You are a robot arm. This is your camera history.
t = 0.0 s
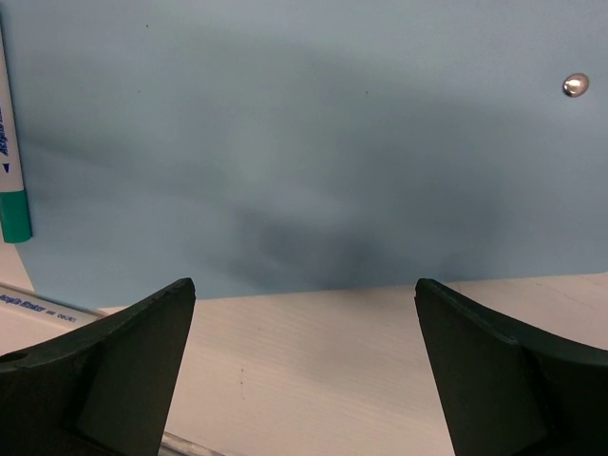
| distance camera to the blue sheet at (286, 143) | 0.164 m |
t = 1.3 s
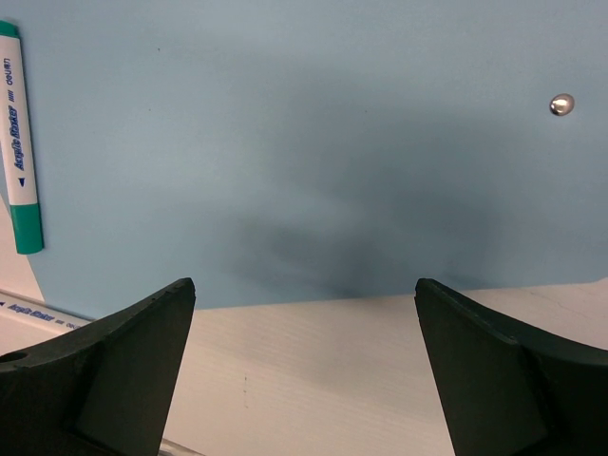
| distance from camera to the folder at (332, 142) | 0.165 m |
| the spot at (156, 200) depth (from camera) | 0.195 m |
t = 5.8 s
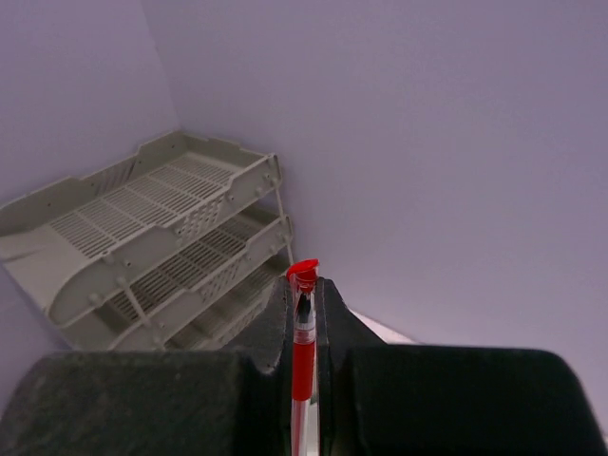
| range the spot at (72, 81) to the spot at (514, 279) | 0.626 m |
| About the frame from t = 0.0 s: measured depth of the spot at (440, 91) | 0.143 m |
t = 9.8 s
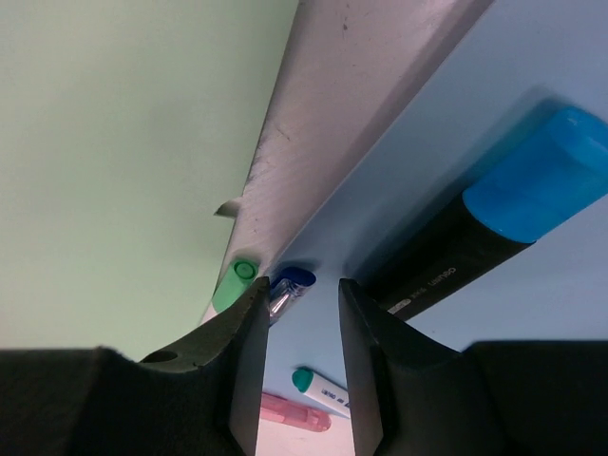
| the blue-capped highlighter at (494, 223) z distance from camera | 0.100 m |
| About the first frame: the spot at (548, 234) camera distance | 0.151 m |
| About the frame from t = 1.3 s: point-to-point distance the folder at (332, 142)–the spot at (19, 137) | 0.167 m |
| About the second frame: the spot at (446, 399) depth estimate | 0.119 m |
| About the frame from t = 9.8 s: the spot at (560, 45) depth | 0.085 m |
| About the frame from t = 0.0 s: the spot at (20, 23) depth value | 0.174 m |
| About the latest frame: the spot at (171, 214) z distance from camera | 0.137 m |
